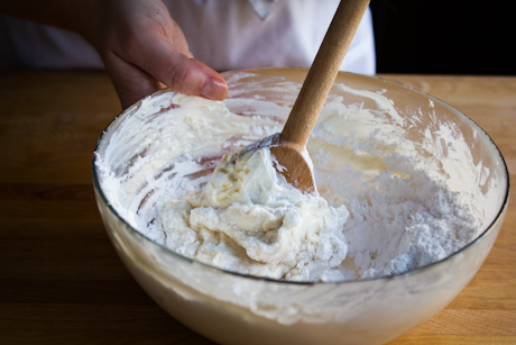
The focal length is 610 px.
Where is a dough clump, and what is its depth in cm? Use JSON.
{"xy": [257, 223], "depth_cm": 35.5}
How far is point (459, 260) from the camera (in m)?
0.278
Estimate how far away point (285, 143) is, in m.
0.368
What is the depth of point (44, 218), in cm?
39.6
